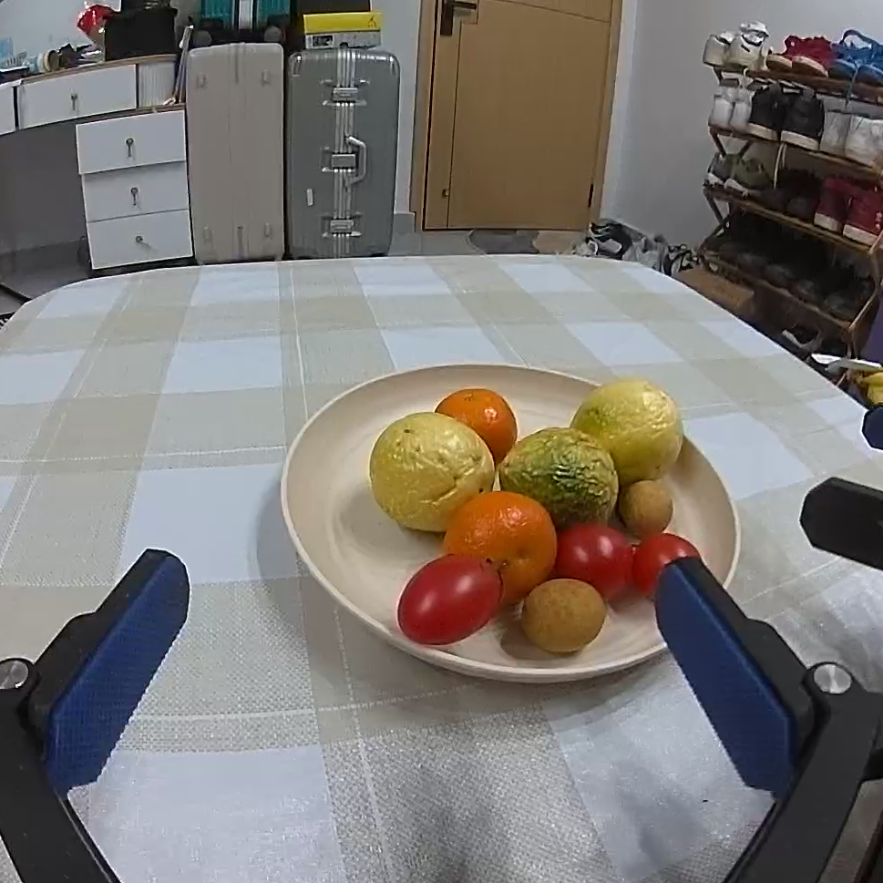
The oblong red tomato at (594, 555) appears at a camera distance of 19 centimetres.
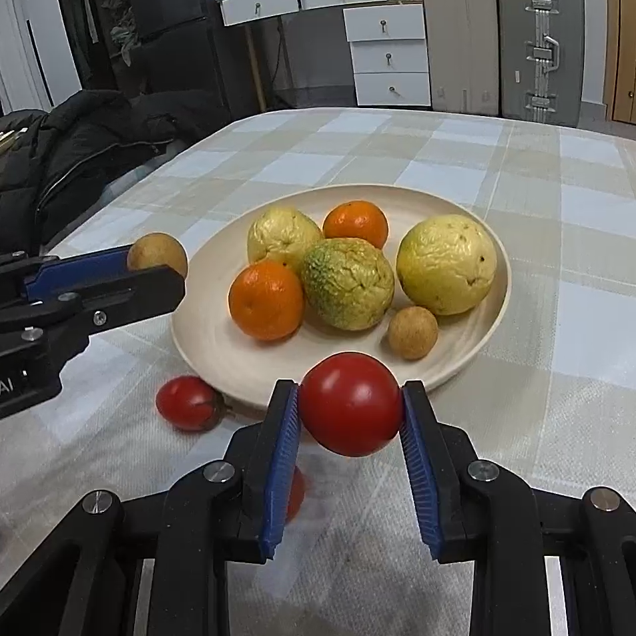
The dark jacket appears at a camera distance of 67 centimetres.
